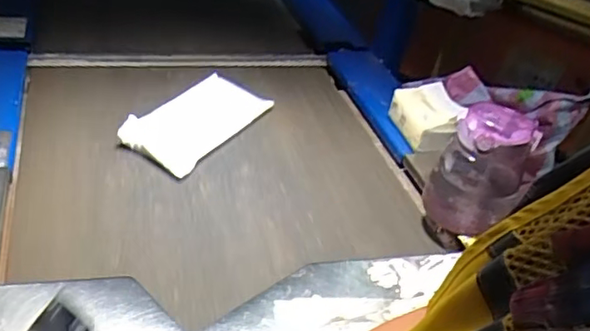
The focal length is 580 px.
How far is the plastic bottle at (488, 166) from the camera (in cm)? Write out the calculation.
Edges: (520, 111), (443, 247)
Real size ~ 22.1 cm
Size in the image = sqrt((520 - 443)**2 + (247 - 111)**2) = 156 px
Depth = focal length * real size / size in the image = 580 * 22.1 / 156 = 82.2 cm
